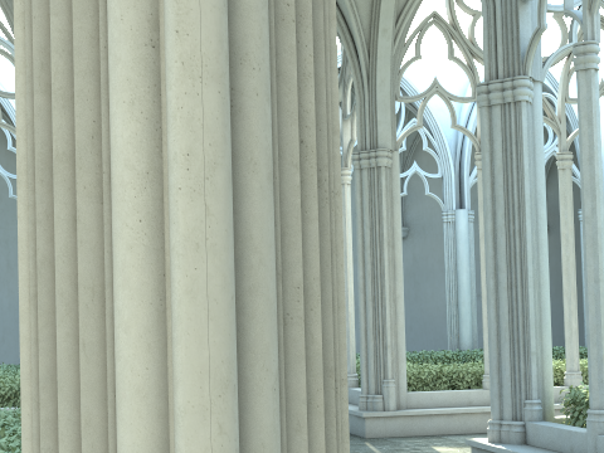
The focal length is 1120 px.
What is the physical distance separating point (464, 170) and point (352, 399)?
9.70 metres

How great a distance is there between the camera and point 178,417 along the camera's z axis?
208cm

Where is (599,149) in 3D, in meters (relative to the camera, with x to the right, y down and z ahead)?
(2.64, -0.68, 10.17)

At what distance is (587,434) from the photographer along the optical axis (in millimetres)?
9985

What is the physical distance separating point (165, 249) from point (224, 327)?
201 mm

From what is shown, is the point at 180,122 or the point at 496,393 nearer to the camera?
the point at 180,122

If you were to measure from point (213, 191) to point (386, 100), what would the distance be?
14233 mm

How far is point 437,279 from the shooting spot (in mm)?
29770

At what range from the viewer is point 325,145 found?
2.44 metres

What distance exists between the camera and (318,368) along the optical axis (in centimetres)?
235

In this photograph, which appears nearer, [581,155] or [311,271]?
[311,271]

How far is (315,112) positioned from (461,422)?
45.8 ft

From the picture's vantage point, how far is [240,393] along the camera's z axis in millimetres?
2171

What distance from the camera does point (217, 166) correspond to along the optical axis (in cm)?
212

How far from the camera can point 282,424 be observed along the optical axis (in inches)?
88.9

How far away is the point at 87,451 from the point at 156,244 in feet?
1.44

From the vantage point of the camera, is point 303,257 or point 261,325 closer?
point 261,325

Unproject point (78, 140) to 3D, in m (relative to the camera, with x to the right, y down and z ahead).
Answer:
(-0.45, -0.17, 2.25)

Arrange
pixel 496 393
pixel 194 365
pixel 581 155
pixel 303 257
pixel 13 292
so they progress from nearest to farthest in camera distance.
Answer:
pixel 194 365 < pixel 303 257 < pixel 581 155 < pixel 496 393 < pixel 13 292

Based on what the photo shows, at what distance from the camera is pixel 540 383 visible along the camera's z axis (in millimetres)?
11384

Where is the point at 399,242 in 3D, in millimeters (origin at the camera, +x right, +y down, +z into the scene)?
(1395, 231, 16188)

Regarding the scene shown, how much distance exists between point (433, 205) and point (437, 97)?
415 cm

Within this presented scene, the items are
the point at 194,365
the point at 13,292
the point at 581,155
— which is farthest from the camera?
the point at 13,292
